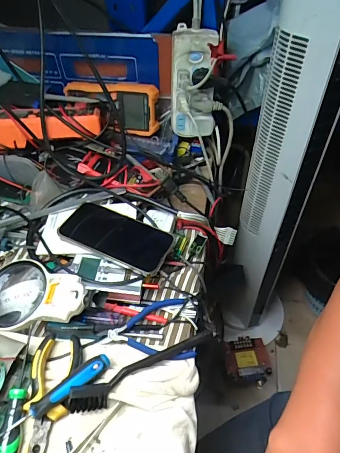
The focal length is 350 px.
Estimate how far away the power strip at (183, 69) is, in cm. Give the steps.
Edges: (196, 29), (190, 138)
True size parallel to the image plane ≈ 19.3 cm
Size in pixels = √((196 - 190)² + (138 - 29)²) = 109 px
Depth = focal length × true size / size in pixels = 350 × 19.3 / 109 = 62.0 cm
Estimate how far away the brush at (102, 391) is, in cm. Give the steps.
Edges: (68, 399), (212, 335)
True size parallel to the image plane ≈ 18.4 cm
Size in pixels = √((212 - 68)² + (399 - 335)²) = 158 px
Depth = focal length × true size / size in pixels = 350 × 18.4 / 158 = 40.8 cm
